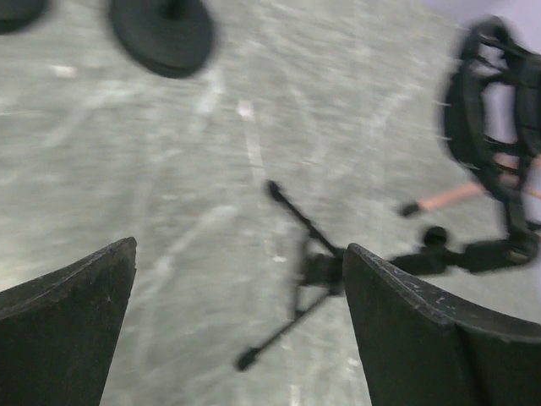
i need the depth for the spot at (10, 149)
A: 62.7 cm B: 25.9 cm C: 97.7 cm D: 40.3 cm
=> B
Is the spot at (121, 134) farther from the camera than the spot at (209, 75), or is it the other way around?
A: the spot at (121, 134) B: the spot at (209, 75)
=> B
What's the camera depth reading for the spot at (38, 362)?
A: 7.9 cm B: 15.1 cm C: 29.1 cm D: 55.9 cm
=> A
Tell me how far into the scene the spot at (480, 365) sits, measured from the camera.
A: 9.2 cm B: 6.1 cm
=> B
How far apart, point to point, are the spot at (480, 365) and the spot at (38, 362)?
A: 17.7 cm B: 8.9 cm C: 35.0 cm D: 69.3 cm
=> B
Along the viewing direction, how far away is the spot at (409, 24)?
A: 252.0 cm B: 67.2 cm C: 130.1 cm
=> B
